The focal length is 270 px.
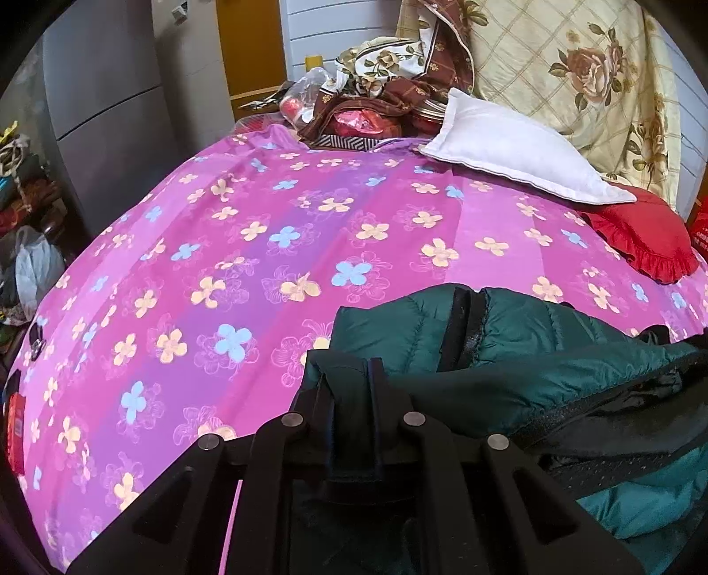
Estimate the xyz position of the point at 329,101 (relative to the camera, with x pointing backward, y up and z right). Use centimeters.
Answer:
(-57.8, 51.1, -6.5)

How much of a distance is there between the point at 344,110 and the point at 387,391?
699 mm

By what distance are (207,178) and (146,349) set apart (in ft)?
1.205

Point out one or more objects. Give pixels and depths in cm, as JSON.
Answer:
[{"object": "bed", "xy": [266, 248], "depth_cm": 30.7}]

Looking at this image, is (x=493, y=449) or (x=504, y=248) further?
(x=504, y=248)

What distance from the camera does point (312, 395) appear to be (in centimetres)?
9.6

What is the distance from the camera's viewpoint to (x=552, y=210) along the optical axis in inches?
13.91

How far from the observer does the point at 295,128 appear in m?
0.645

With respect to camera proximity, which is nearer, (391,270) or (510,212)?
(391,270)

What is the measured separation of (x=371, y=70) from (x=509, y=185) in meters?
0.505

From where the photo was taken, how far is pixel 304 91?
2.013 feet

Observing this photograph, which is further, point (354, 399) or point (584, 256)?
point (584, 256)

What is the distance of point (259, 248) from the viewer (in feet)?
1.010

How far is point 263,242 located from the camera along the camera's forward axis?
31.5cm

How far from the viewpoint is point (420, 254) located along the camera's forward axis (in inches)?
11.15

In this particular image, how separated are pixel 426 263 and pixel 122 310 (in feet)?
1.222

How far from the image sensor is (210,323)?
0.775 ft

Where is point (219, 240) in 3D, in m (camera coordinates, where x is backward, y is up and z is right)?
(-0.326, 0.075, -0.180)
